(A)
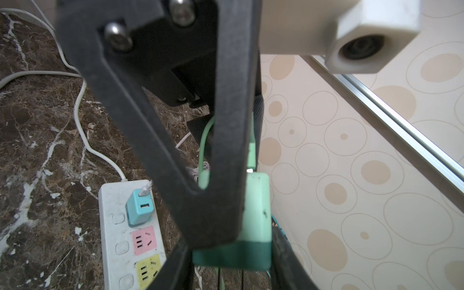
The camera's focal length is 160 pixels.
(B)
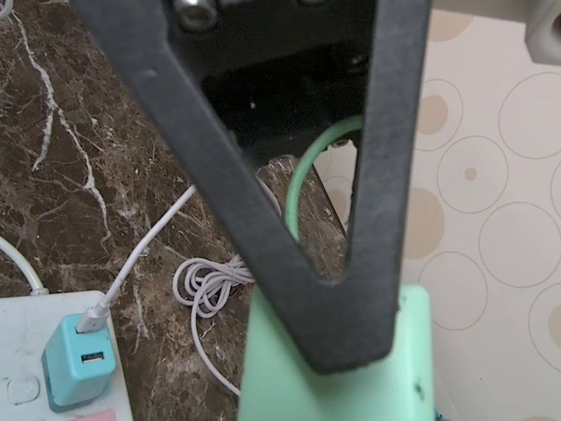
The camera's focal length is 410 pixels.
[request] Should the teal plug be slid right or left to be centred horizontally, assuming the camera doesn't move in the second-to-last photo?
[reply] right
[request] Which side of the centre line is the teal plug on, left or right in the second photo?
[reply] left
